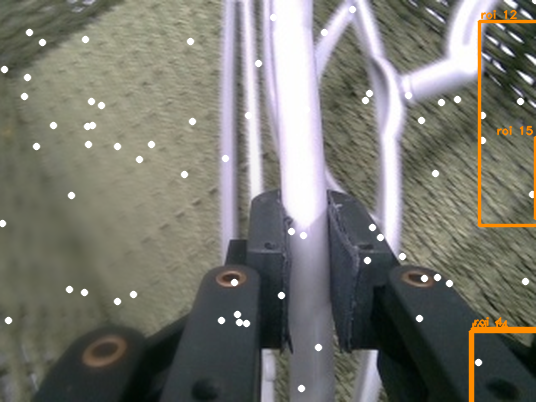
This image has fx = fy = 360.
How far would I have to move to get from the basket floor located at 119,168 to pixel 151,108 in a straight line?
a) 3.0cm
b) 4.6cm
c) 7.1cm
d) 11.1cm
b
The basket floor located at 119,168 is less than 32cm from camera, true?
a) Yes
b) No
a
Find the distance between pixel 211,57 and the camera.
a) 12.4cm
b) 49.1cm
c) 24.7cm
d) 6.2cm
c
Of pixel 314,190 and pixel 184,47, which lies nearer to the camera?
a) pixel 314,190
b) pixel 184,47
a
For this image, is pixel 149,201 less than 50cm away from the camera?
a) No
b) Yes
b
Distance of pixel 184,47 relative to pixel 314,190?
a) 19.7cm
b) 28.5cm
a
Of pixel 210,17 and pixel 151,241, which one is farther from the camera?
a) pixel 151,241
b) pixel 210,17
b
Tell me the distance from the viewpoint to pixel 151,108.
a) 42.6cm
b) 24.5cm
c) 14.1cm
b
